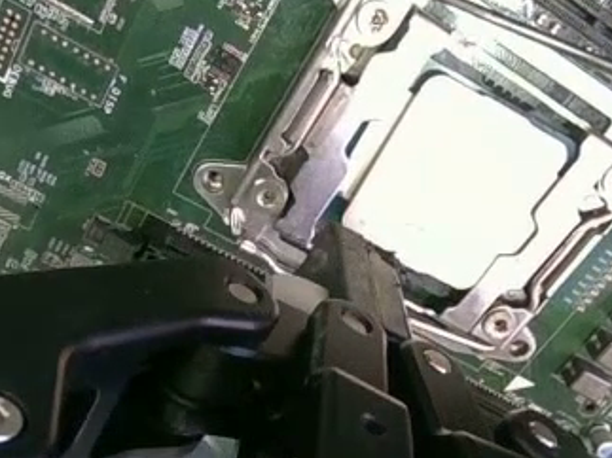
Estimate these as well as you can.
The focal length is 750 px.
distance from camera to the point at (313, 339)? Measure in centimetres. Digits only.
11.1
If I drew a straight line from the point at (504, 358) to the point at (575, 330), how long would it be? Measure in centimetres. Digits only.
2.1
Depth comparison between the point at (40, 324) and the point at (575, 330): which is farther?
point at (575, 330)
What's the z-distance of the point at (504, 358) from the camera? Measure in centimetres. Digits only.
20.7
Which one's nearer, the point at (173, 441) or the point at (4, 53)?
point at (173, 441)
